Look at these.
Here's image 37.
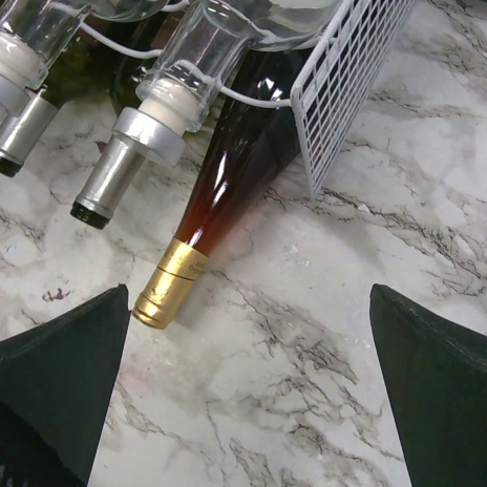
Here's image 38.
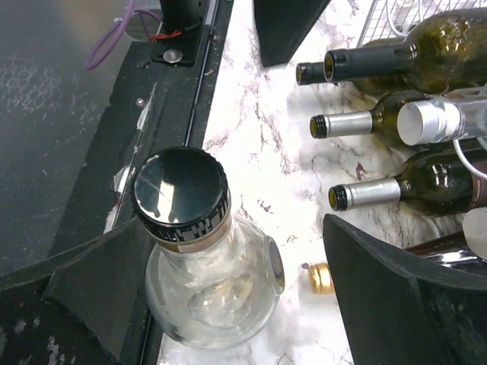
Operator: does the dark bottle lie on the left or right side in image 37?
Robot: left
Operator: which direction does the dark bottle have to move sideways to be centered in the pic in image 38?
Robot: left
